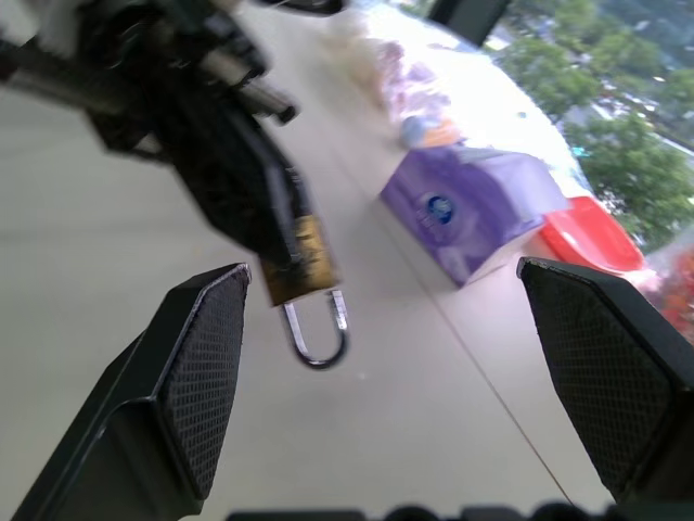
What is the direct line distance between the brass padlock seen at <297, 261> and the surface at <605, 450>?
approximately 89 millimetres

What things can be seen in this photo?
Black gripper jaws, a robot arm, a padlock, a purple box, a red plastic item, plastic bags, a table, and trees outside

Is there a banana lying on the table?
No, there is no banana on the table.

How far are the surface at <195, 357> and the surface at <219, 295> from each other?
approximately 17 millimetres

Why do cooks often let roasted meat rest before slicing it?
So it keeps more of its juices

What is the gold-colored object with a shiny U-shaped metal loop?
It is a padlock.

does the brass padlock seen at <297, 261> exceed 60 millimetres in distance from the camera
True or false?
true

